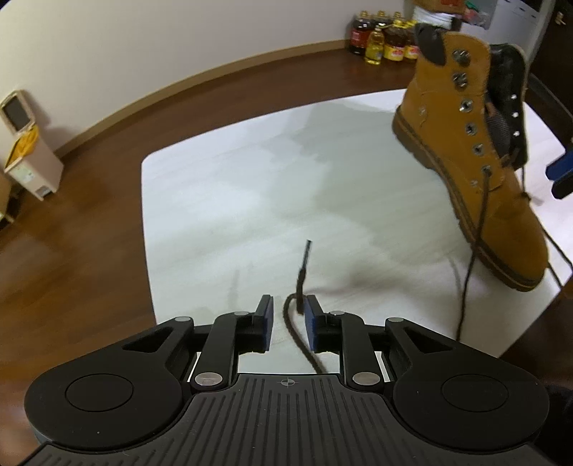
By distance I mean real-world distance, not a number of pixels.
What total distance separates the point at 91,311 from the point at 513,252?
1314mm

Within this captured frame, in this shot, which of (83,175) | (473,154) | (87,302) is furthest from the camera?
(83,175)

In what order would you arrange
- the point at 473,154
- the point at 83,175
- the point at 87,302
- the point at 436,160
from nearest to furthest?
the point at 473,154 → the point at 436,160 → the point at 87,302 → the point at 83,175

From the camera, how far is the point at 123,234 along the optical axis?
104.7 centimetres

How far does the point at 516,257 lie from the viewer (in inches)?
7.74

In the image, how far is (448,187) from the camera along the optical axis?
0.267 m

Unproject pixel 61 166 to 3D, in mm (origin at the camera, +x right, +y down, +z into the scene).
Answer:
(-1512, -460, 1270)

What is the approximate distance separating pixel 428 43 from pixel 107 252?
1.284 metres

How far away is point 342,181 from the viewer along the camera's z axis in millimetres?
294

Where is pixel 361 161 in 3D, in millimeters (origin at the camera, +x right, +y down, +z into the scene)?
(90, -89, 305)

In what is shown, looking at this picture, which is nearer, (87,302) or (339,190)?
(339,190)

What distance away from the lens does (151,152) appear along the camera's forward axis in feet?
4.141

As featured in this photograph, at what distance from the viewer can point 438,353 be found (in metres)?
0.066

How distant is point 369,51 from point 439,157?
68.75 inches

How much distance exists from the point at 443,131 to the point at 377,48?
1.744 m

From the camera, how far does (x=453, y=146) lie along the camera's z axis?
0.216 meters

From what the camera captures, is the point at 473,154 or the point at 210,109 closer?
the point at 473,154

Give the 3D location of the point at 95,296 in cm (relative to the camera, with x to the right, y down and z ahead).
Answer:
(-83.0, 26.2, 92.3)

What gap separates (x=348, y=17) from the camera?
1.409 m

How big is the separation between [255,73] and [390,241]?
1666 millimetres

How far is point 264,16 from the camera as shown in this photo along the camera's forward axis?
1271 mm

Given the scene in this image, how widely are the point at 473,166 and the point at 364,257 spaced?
143 mm
